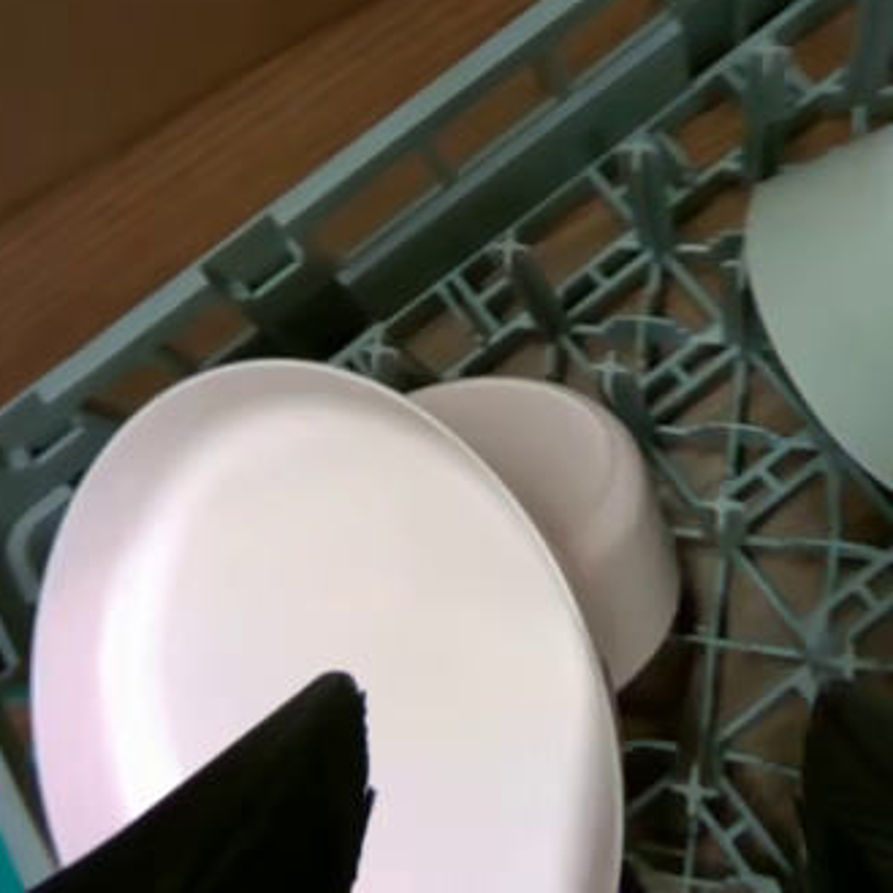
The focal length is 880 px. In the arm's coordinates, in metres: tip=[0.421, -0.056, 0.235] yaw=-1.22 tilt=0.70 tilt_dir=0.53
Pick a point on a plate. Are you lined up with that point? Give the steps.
Plate: pixel (297, 538)
Going straight down, the gripper lands at: (672, 660)
Error right in the image: about -0.102 m
Error up in the image: about 0.034 m
Image right, in the arm's axes = (cos(yaw), sin(yaw)) = (cos(-1.22), sin(-1.22)) = (0.344, -0.939)
Image up, in the arm's axes = (-sin(yaw), cos(yaw)) = (0.939, 0.344)
Move = error right * image right + error up * image up = -0.102 * (0.344, -0.939) + 0.034 * (0.939, 0.344) = (-0.003, 0.107) m
Goal = tip + move = (0.421, -0.056) + (-0.003, 0.107) = (0.418, 0.051) m
Distance to move = sqrt((-0.003)^2 + 0.107^2) = 0.107 m
Lined up (within 0.02 m)? 0.107 >= 0.02, so no
